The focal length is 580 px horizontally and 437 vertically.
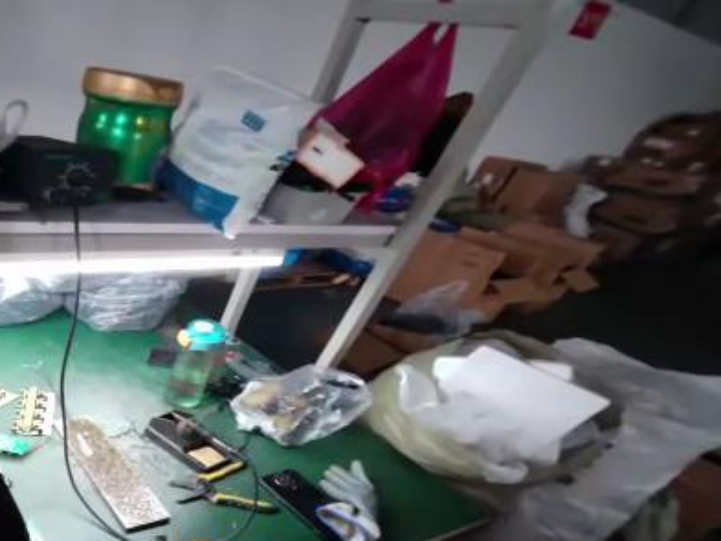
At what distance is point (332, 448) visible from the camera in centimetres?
106.7

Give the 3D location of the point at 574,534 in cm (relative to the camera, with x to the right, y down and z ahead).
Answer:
(50.9, 83.9, 149.5)

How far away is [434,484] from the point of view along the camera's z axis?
43.11 inches

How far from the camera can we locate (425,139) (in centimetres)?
107.9

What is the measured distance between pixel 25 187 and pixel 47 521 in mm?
580

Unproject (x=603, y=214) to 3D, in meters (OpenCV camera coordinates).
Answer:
(2.257, -0.620, 7.429)

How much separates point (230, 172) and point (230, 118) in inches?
3.23

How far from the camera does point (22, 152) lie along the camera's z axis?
618mm

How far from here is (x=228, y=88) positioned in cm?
80.0

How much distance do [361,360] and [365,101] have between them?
5.633ft

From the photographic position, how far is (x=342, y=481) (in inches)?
36.83

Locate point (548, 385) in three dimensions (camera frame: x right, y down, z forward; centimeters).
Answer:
(28.0, 24.3, 102.6)

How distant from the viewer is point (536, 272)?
453.3cm

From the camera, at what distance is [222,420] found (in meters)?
1.048

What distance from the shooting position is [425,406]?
0.922m
